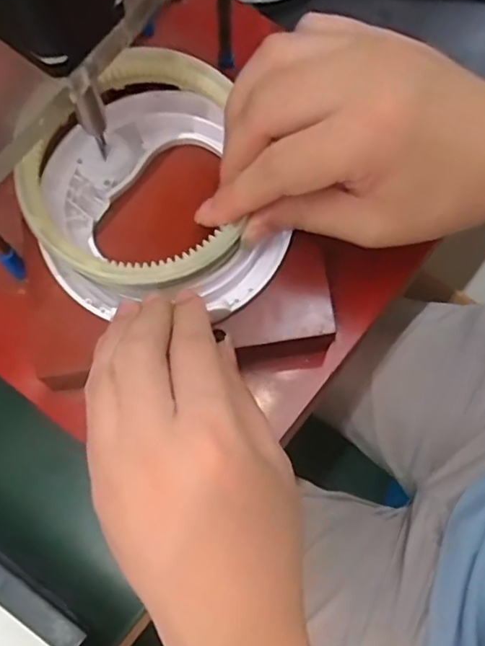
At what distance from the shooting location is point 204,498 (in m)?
0.20

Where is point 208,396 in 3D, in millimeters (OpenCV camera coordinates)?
(-13, 32, 218)

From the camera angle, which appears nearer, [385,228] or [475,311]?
[385,228]

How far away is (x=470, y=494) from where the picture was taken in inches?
18.42

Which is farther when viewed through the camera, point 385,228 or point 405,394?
point 405,394

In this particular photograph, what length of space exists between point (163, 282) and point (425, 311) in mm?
365

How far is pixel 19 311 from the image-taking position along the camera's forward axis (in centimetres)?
32.0

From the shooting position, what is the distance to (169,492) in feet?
0.66

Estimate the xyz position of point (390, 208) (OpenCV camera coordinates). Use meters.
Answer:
(0.066, -0.046, 0.269)

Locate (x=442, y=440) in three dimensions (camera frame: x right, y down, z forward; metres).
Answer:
(0.194, 0.123, 0.544)

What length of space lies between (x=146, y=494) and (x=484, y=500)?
359 millimetres

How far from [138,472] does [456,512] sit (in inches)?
14.06

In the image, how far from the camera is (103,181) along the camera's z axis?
32.0 cm

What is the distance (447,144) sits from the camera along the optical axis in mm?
250

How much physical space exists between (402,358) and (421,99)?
337mm

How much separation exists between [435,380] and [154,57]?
1.227ft

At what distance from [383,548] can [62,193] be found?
41.9 cm

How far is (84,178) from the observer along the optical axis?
1.054 feet

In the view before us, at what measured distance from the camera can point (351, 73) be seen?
0.839ft

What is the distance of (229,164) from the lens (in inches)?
11.35
